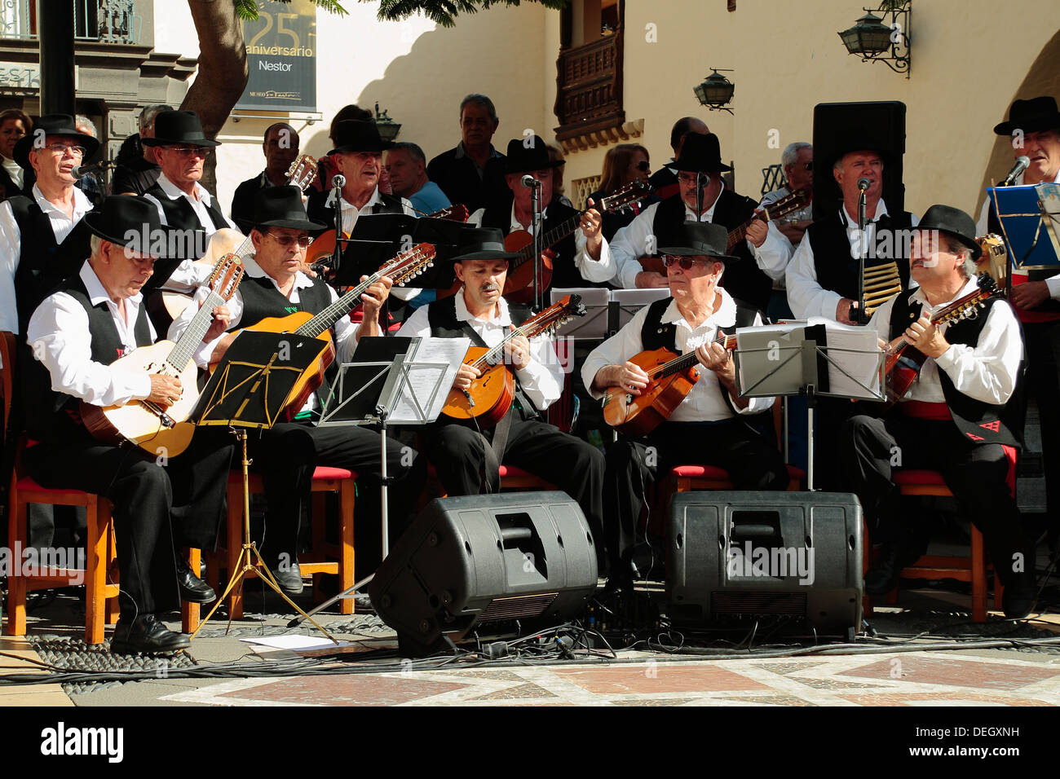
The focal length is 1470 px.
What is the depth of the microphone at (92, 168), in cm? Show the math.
Opposite edges: (74, 173), (116, 164)
Actual size across the line of sight ≈ 21.2 cm
Size in the image = sqrt((116 - 74)^2 + (173 - 164)^2) = 43 px
Distance = focal length * actual size / size in the image = 1470 * 21.2 / 43 = 724.7 cm
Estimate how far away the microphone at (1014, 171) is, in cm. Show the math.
Opposite edges: (1027, 156), (1006, 186)
Actual size across the line of sight ≈ 16.1 cm
Size in the image = sqrt((1027 - 1006)^2 + (186 - 156)^2) = 37 px
Distance = focal length * actual size / size in the image = 1470 * 16.1 / 37 = 639.6 cm
